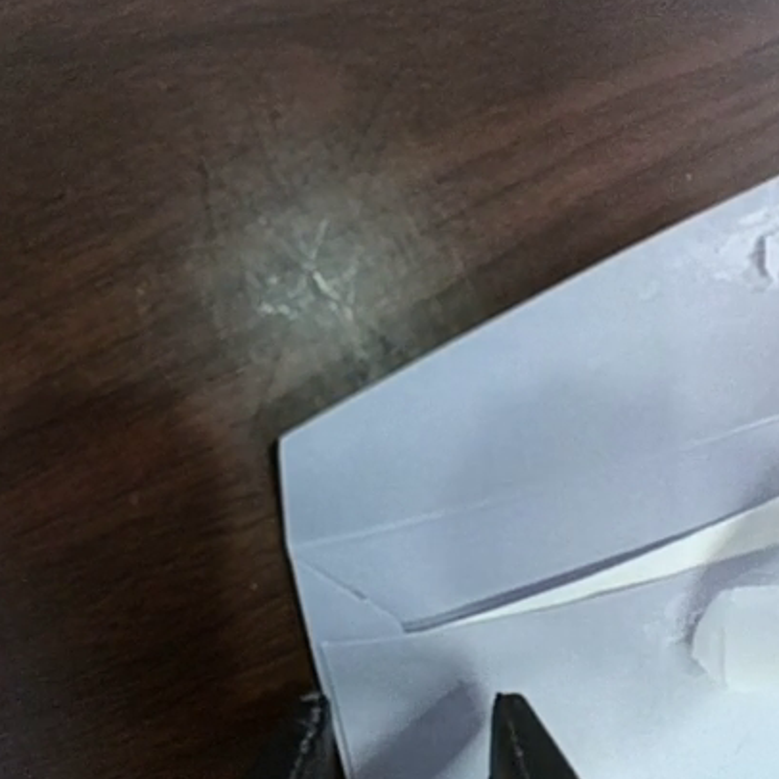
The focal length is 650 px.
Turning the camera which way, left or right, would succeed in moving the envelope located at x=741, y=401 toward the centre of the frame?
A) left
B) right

B

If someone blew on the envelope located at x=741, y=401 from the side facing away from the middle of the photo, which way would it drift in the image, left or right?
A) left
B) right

A

